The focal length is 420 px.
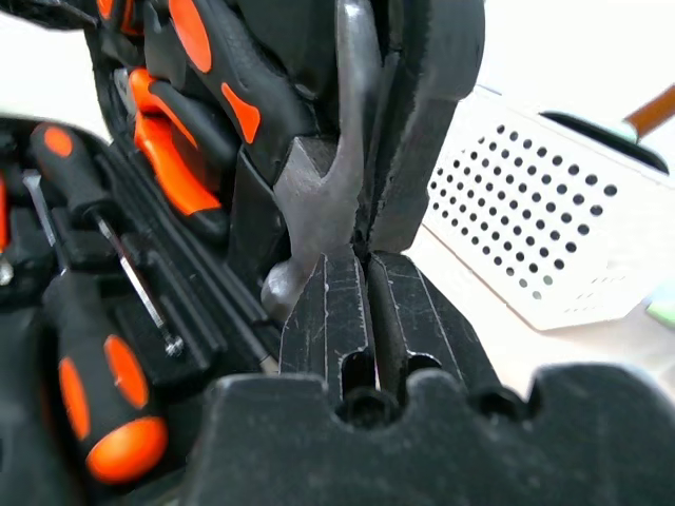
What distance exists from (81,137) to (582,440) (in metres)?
0.275

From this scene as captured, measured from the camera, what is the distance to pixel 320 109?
0.362 ft

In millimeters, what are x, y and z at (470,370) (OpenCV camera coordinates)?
(20, 18, 61)

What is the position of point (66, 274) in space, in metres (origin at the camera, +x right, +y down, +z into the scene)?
(-0.107, 0.010, 0.166)

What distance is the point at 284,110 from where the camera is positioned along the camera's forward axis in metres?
0.112

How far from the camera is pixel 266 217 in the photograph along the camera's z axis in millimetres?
133

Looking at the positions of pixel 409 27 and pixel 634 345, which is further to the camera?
pixel 634 345

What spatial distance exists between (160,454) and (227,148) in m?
0.109

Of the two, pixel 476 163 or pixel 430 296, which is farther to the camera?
pixel 476 163

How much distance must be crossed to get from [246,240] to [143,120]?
4.54 inches

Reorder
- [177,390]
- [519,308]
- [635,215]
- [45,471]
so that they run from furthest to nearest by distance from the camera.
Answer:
[519,308] → [635,215] → [177,390] → [45,471]

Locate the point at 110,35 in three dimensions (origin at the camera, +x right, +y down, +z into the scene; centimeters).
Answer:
(-11.9, -11.5, 22.1)

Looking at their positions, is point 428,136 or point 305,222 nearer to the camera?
point 428,136

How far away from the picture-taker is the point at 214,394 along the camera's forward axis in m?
0.049

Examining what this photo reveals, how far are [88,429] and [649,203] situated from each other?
29.3cm

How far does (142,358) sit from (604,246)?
263 mm

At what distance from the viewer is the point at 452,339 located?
66 mm

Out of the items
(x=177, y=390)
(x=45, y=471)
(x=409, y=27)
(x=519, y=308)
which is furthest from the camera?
(x=519, y=308)

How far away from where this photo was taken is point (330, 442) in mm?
43

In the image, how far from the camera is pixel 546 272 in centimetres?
28.5

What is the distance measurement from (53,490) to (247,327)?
71 mm

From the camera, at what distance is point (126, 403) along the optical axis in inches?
5.15

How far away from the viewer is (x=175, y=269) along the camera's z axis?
0.181m
